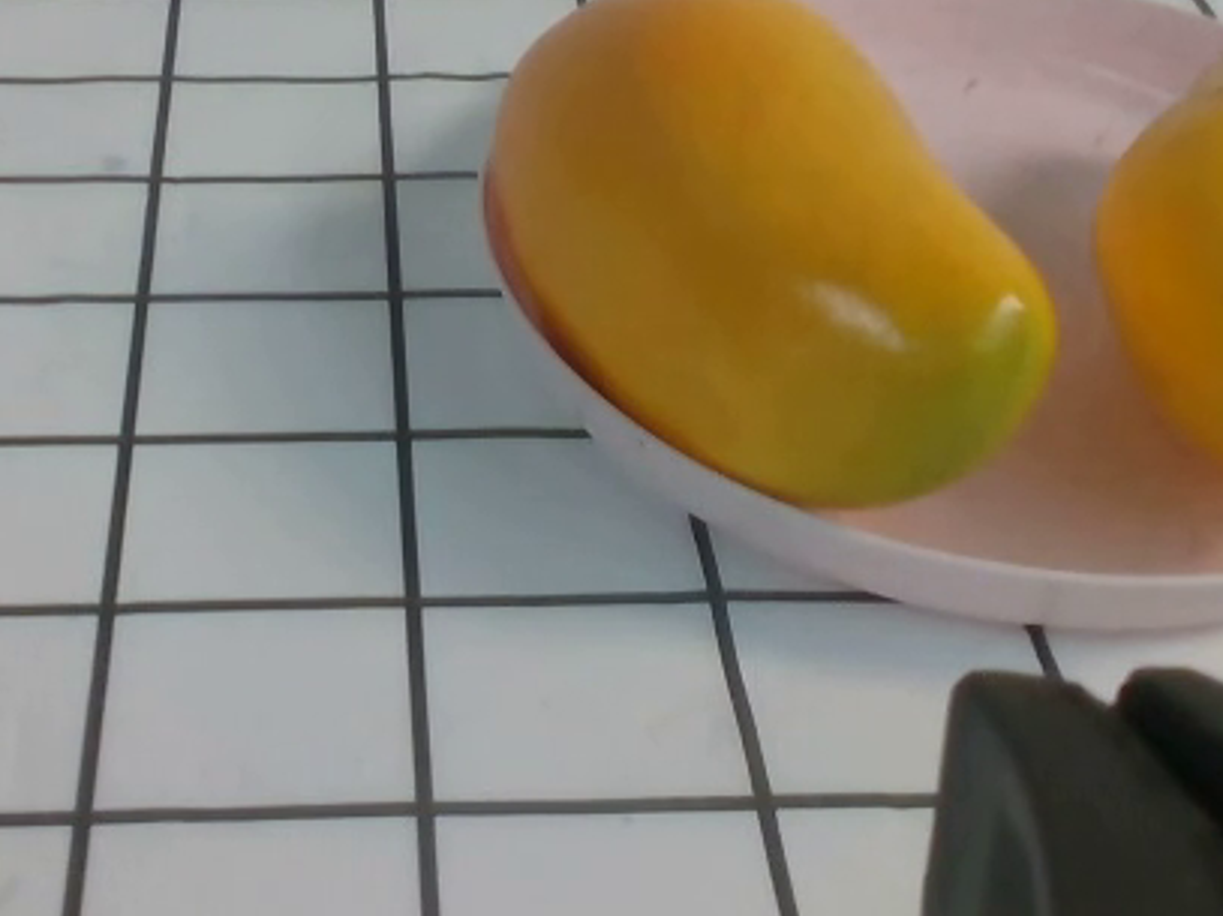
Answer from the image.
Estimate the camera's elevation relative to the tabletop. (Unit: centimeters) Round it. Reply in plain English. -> The camera is at 21 centimetres.
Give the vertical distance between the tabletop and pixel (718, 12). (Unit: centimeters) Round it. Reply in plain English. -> It's 7 centimetres up.
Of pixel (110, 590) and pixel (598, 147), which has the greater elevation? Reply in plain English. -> It's pixel (598, 147).
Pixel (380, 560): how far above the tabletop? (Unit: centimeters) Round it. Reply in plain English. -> It's 0 centimetres up.
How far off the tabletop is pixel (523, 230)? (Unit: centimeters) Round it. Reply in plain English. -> Its height is 3 centimetres.
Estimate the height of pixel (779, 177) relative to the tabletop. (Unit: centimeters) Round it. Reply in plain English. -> It's 6 centimetres up.
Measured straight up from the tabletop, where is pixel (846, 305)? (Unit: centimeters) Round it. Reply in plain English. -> It's 6 centimetres up.
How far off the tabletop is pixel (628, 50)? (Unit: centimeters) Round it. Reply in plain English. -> It's 6 centimetres up.
